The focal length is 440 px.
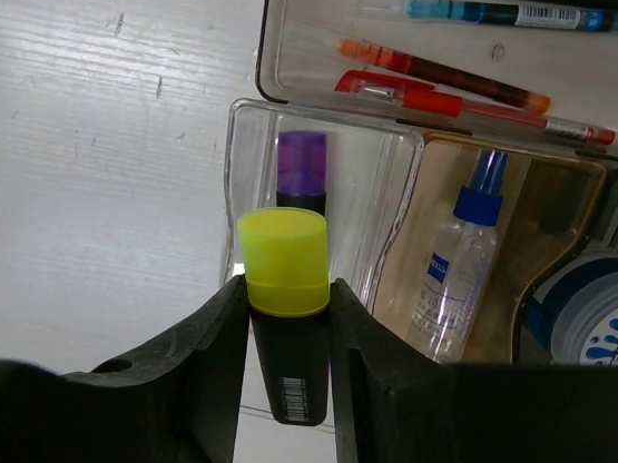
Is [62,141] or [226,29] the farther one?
[62,141]

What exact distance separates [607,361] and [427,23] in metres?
0.18

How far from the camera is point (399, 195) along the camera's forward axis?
25.1 cm

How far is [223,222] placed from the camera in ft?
0.86

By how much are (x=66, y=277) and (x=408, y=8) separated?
0.848 ft

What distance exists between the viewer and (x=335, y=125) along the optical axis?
0.24 m

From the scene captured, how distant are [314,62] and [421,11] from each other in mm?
58

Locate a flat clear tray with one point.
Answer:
(270,45)

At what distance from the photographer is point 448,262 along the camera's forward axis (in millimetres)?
237

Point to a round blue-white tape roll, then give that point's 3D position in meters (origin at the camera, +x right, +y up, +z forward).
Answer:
(599, 317), at (0.129, -0.038, 0.193)

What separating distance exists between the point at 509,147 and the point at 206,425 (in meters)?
0.16

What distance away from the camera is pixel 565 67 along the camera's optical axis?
22.4 centimetres

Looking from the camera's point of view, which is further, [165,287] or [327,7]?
[165,287]

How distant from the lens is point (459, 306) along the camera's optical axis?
241mm

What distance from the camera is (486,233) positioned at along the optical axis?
0.755 feet

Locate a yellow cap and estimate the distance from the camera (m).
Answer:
[286, 265], 0.129 m

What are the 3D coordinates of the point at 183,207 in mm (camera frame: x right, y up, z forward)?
(-75, 14, 261)

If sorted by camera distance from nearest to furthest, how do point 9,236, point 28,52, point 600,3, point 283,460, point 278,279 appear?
point 278,279
point 600,3
point 28,52
point 9,236
point 283,460

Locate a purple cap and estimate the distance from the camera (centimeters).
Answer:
(302, 167), 22.8 centimeters

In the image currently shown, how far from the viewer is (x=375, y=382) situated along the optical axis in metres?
0.06

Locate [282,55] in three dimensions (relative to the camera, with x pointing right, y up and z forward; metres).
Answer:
(-0.014, 0.092, 0.227)
